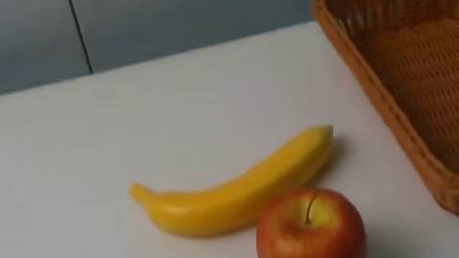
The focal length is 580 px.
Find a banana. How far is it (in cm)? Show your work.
Pixel: (235, 197)
Edge pixels: (149, 218), (328, 161)
Span in pixels = sqrt((328 - 149)^2 + (218 - 161)^2) = 188 px
Physical span ≈ 17.2 cm
Distance = focal length * physical span / span in pixels = 580 * 17.2 / 188 = 53.1 cm
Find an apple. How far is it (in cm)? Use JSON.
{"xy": [312, 244], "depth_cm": 40.1}
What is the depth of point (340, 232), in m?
0.402
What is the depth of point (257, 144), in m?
0.568
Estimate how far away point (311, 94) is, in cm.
60.1
